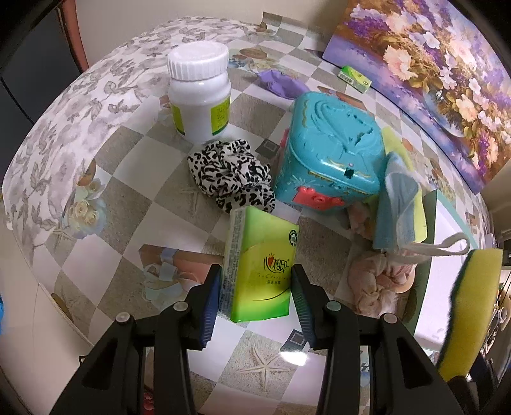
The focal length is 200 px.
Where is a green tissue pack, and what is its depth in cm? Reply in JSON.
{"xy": [260, 265], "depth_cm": 10.6}
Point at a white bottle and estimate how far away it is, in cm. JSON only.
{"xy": [200, 93], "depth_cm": 13.1}
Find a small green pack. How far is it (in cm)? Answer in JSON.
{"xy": [354, 76], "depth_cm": 26.6}
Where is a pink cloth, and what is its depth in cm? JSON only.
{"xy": [377, 281], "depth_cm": 16.3}
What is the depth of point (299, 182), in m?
0.143
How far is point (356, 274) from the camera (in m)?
0.173
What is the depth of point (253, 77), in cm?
24.6
